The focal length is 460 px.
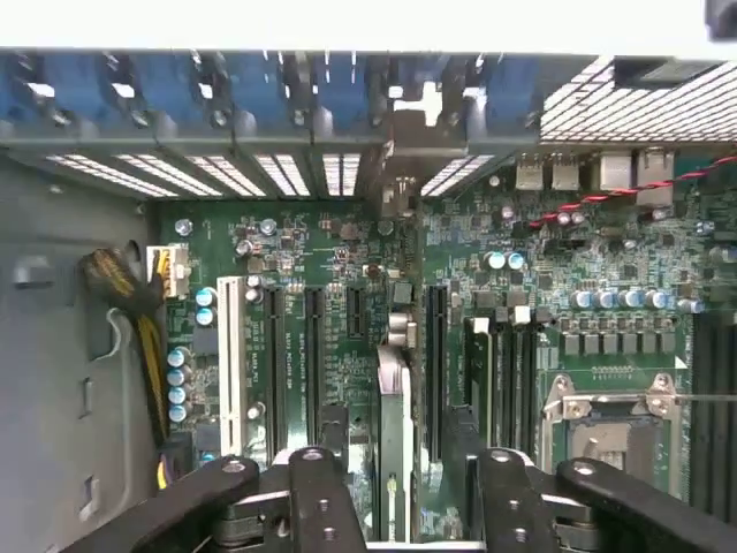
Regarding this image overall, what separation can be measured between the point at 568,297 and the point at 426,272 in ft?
0.249

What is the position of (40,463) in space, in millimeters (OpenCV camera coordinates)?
(-105, 59, 145)

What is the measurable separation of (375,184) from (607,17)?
0.110 m

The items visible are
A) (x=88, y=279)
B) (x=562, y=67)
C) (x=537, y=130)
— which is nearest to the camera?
(x=562, y=67)

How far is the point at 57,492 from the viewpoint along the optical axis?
152 mm

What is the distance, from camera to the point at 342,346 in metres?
0.231

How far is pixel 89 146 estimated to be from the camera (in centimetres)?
11.9

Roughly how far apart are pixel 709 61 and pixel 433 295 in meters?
0.150

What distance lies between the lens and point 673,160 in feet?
0.676

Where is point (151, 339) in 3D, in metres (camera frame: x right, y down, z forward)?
(-0.101, 0.027, 0.210)

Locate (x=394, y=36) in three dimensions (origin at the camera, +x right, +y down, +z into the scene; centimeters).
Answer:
(0.5, -4.3, 7.9)

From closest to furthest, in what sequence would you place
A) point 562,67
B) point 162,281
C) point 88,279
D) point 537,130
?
point 562,67 < point 537,130 < point 88,279 < point 162,281

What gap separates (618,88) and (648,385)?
19.0 centimetres

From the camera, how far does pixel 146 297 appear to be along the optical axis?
0.168 meters

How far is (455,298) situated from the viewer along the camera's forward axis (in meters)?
0.232

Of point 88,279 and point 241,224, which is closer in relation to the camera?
point 88,279

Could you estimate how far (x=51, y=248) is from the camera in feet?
0.491

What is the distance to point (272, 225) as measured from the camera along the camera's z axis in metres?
0.226

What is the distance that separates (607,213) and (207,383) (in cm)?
22.3

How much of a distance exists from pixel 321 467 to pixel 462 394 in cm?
14.8

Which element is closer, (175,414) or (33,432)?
(33,432)

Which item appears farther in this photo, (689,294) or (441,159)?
(689,294)

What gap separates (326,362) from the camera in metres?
0.231
